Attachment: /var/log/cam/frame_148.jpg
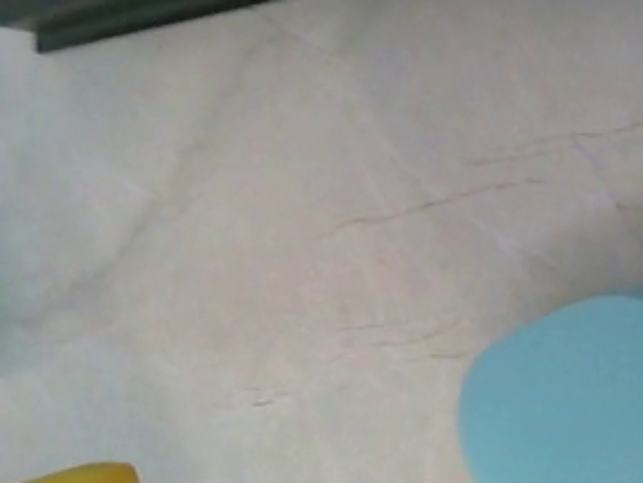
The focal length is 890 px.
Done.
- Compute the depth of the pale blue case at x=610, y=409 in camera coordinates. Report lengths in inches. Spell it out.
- six inches
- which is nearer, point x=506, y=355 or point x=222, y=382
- point x=506, y=355
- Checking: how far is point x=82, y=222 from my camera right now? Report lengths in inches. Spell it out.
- thirteen inches
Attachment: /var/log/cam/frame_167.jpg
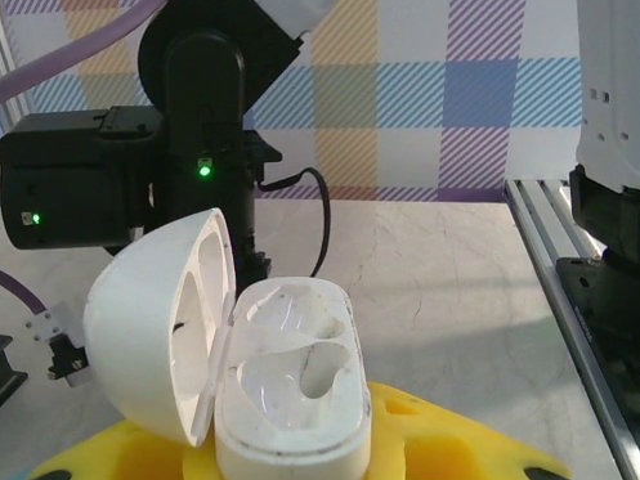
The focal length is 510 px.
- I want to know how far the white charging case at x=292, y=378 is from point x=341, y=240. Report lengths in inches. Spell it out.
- twenty inches
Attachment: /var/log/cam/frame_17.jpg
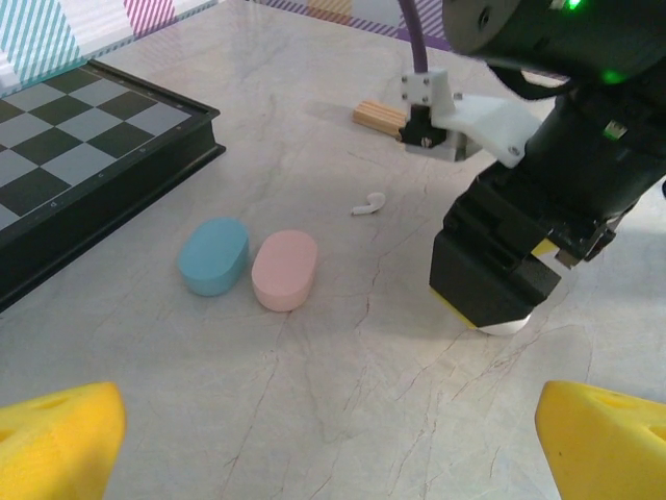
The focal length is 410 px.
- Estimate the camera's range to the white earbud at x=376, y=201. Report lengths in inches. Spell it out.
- fourteen inches
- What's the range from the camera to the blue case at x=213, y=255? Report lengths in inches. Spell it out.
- eleven inches
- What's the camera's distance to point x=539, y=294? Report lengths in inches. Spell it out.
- eight inches
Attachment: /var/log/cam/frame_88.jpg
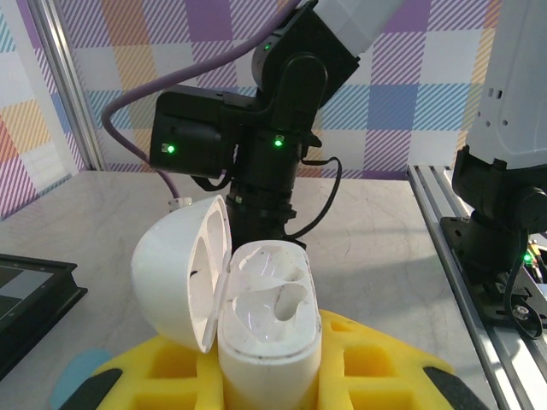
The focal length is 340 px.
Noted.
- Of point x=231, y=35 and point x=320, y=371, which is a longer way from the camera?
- point x=231, y=35
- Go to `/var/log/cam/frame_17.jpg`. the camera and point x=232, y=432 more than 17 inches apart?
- no
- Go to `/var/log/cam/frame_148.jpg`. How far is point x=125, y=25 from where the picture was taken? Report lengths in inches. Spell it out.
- twelve inches
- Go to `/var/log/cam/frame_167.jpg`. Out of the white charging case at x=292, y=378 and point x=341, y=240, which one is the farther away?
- point x=341, y=240
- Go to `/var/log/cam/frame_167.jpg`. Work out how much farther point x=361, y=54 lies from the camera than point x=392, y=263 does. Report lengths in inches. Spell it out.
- five inches
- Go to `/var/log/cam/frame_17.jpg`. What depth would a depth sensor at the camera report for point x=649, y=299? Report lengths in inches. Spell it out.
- twelve inches
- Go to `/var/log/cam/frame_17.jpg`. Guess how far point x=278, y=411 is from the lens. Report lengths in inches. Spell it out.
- nine inches
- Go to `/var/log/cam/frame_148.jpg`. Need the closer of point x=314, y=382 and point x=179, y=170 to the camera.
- point x=314, y=382
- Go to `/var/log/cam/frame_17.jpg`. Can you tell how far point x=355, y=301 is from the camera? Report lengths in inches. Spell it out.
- eleven inches
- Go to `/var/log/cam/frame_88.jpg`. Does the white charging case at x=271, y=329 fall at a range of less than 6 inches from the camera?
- yes
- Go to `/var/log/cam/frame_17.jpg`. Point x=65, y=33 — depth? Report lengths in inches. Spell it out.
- twenty inches
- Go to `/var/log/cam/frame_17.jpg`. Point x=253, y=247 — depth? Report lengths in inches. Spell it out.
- thirteen inches
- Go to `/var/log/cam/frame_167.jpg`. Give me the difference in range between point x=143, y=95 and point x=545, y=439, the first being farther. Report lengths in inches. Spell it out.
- fifteen inches
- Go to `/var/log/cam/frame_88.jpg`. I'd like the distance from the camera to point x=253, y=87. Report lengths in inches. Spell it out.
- twenty-seven inches
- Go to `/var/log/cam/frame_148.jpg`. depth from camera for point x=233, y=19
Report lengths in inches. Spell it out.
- ten inches
